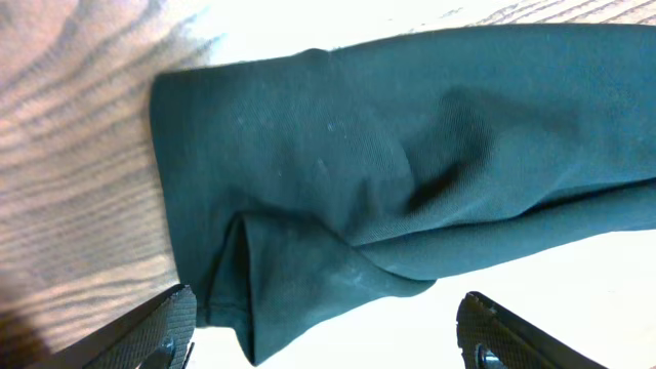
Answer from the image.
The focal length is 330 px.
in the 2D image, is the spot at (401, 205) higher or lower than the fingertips higher
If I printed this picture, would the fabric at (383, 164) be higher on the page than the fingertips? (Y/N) Y
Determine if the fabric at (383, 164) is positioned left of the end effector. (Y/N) N
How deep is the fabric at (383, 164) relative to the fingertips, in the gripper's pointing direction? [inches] 4.1 inches
